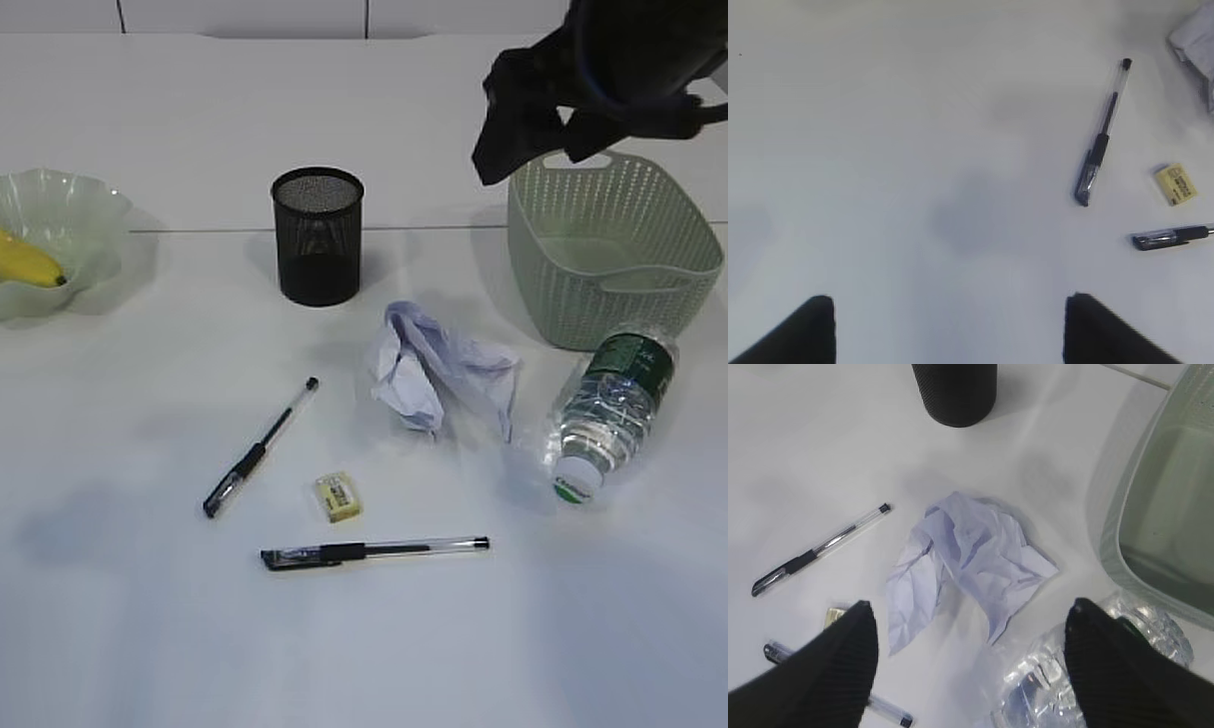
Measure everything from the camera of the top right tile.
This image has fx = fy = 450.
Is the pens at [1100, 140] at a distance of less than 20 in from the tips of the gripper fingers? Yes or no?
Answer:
Yes
